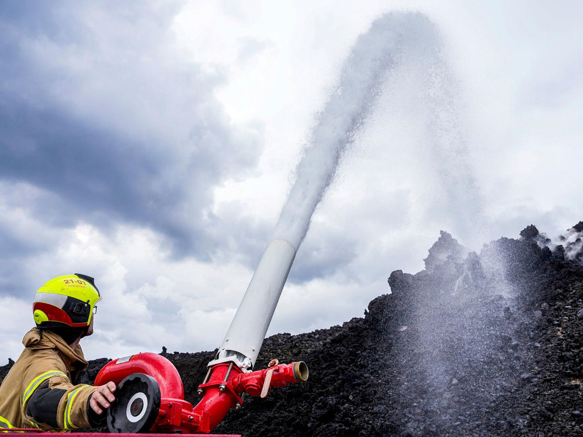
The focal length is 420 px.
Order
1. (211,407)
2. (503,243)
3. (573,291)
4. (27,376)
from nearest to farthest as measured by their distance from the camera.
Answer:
1. (27,376)
2. (211,407)
3. (573,291)
4. (503,243)

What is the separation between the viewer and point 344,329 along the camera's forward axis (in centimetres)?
1149

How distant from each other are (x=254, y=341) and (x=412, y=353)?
4732mm

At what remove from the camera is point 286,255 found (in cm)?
638

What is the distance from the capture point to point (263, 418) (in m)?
8.31

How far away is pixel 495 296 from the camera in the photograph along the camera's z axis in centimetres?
996

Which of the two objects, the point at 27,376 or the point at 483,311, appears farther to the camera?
the point at 483,311

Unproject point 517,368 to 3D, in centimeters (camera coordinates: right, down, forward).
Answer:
(413, 276, 754)

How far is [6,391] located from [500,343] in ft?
26.9

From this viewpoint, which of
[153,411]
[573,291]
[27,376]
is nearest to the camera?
[153,411]

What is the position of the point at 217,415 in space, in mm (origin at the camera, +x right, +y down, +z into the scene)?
(-862, 2317, 4921)

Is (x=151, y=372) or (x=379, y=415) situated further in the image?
(x=379, y=415)

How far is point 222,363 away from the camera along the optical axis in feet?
17.7

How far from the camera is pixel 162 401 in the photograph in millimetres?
3556

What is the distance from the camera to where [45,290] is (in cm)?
396

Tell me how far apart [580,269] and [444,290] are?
10.6 feet

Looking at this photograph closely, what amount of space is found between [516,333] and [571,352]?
1133mm

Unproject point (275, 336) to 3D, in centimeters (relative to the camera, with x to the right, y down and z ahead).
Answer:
(-49, 373, 1315)

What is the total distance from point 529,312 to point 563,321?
0.70 m

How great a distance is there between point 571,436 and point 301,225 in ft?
16.0

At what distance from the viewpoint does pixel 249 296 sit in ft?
19.7

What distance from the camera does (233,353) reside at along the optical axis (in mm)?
5517

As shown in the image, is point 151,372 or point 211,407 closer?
point 151,372
